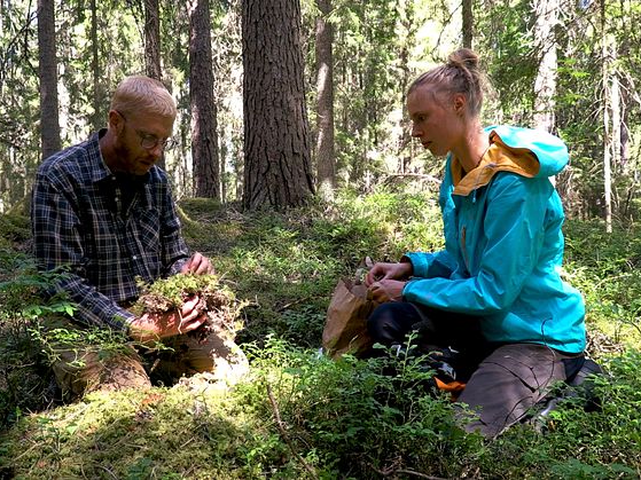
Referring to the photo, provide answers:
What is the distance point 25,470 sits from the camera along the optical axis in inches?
89.1

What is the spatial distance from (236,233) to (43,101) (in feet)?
21.2

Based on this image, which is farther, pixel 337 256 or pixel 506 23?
pixel 506 23

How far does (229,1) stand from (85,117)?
5.92 metres

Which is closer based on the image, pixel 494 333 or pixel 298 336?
pixel 494 333

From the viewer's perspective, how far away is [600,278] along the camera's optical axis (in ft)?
16.8

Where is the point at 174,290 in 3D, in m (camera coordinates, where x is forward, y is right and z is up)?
(2.89, -0.78, -0.27)

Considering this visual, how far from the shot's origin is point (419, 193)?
764cm

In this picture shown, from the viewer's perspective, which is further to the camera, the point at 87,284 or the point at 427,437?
the point at 87,284

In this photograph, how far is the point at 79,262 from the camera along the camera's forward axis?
3013 millimetres

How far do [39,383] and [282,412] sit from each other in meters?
1.52

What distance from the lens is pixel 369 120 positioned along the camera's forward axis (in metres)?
25.9

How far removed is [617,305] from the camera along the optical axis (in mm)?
4008

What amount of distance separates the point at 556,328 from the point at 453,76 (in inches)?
56.8

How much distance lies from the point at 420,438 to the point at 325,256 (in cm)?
368

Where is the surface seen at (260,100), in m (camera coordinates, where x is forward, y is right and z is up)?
(7.25, -0.80, 1.87)

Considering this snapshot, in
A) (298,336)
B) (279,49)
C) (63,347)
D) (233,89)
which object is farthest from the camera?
(233,89)

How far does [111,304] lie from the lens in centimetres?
298

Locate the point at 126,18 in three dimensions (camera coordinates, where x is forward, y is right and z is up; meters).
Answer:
(17.22, -6.24, 7.13)

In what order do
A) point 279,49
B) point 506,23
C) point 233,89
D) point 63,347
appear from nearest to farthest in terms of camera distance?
point 63,347
point 279,49
point 506,23
point 233,89

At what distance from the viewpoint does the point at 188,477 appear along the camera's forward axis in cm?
227

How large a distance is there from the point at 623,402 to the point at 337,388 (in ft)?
4.10

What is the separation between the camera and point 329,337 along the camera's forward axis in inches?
134
